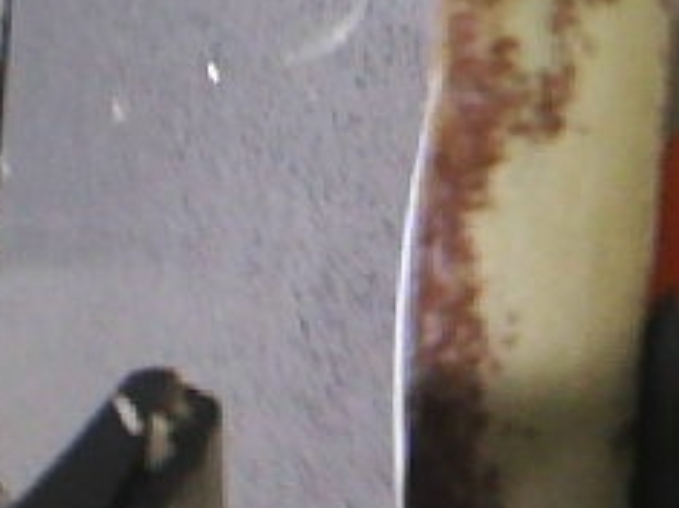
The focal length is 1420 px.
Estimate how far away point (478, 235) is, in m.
0.109
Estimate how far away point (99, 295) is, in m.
0.628
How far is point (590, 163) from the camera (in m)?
0.109
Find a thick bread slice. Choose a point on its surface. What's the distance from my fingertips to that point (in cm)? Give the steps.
Where the fingertips would meet: at (423, 469), depth ≈ 11.7 cm
Thick bread slice: at (547, 111), depth ≈ 10.9 cm
Ahead = object depth - fingertip depth = 10.9 - 11.7 = -0.8 cm
Right of the fingertips ≈ 0.9 cm
Down from the fingertips ≈ -2.9 cm
Total distance = sqrt(ahead^2 + right^2 + down^2) = sqrt((-0.8)^2 + 0.9^2 + (-2.9)^2) = 3.1 cm
